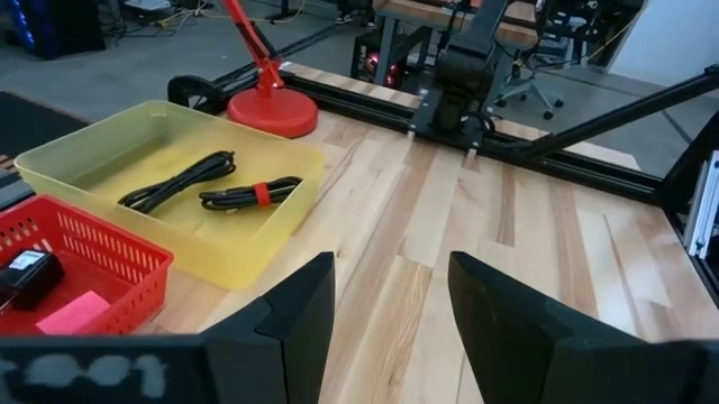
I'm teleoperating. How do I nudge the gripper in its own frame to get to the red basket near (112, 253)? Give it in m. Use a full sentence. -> Using the gripper's own axes, the move from the fingertips to the red basket near (112, 253) is 0.228 m left, 0.091 m down and 0.184 m forward.
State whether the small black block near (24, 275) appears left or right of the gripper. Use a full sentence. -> To grasp the small black block near (24, 275), the jaws have to slide left.
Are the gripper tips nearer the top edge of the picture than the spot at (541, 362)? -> Yes.
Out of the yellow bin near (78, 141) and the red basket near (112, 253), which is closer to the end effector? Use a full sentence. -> Considering the yellow bin near (78, 141) and the red basket near (112, 253), the one nearest the gripper tips turns out to be the red basket.
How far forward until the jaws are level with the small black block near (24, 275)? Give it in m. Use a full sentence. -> Ignoring sideways offset, the small black block near (24, 275) is ahead of the fingertips along the gripper's axis by 0.150 m.
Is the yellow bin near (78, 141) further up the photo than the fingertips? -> Yes.
